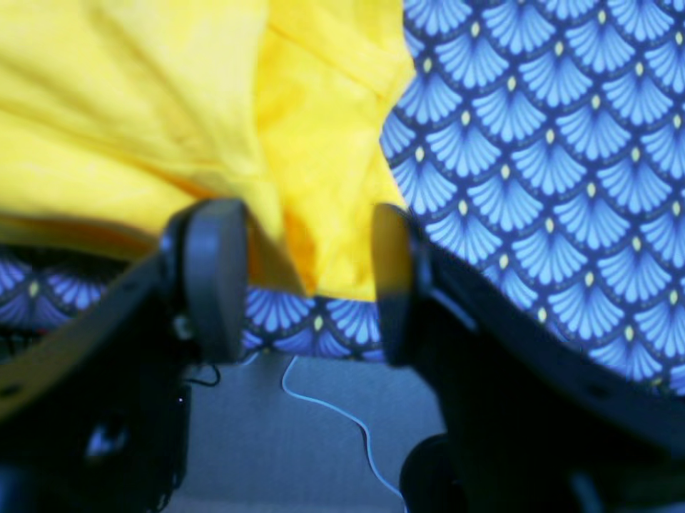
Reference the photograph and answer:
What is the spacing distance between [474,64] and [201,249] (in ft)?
0.525

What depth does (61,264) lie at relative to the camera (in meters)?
0.152

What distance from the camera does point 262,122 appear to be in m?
0.159

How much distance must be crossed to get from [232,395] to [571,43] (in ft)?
2.675

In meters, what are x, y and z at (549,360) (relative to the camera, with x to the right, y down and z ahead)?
(0.032, 0.016, 0.064)

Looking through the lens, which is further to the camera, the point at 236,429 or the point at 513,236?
the point at 236,429

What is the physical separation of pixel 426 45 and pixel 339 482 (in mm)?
883

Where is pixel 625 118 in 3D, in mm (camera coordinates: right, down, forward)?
(129, -64, 191)

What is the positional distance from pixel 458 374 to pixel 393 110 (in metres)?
0.129

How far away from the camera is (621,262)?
187mm

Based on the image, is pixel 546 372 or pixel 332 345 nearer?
pixel 546 372

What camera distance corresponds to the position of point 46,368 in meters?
0.056

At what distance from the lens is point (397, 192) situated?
0.173 metres

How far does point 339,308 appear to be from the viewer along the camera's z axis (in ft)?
0.552

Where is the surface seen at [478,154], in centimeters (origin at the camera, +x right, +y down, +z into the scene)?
(6.0, -4.6, 18.1)

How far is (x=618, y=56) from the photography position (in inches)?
7.54

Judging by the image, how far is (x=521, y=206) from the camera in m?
0.183

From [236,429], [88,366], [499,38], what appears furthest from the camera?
[236,429]

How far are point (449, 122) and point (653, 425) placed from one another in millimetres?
152

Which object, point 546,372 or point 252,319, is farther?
point 252,319

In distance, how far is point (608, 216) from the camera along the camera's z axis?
0.616ft

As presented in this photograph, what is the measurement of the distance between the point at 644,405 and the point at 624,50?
0.656 ft

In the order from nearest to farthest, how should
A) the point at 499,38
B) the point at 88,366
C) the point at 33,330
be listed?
the point at 88,366 → the point at 33,330 → the point at 499,38
